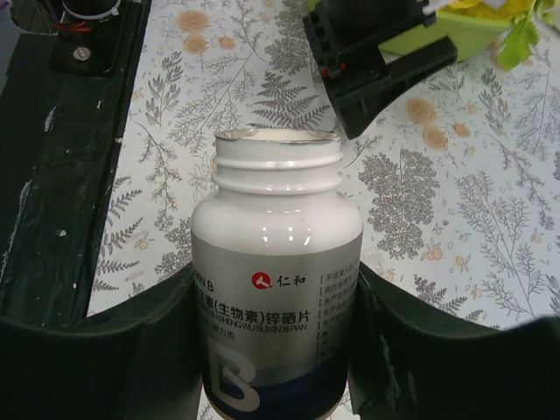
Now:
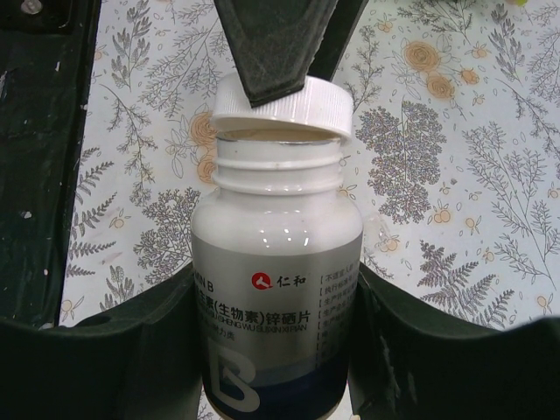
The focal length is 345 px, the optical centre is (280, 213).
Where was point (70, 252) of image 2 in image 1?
[98, 268]
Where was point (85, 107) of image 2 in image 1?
[119, 140]
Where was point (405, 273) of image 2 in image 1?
hidden
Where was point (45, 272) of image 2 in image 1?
[74, 286]
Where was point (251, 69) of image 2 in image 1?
moved
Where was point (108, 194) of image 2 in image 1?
[135, 218]
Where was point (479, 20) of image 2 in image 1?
[470, 81]
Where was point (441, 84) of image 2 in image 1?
[436, 135]
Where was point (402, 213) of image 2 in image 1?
[398, 249]
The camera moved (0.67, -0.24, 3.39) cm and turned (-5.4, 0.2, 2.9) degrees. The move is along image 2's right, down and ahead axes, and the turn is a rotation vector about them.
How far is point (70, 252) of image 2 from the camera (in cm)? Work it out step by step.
Match in image 1: (98, 268)
Lens distortion: small
With the camera's turn undone = (98, 268) rotated by (5.4, -0.2, -2.9) degrees = (101, 244)
Disparity in x = 101 - 70 = 31 px
Pixels from centre = 101 - 280 = -179 px
Depth = (focal length × move right - pixels from centre × move ahead) / disparity = (345 × 0.67 - (-179) × 3.39) / 31 = (231.15 - (-606.81)) / 31 = 837.96 / 31 = 27.0 cm
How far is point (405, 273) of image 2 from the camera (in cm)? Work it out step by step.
Match in image 1: hidden, so can't triangulate
Depth by eye ≈ 29.2 cm
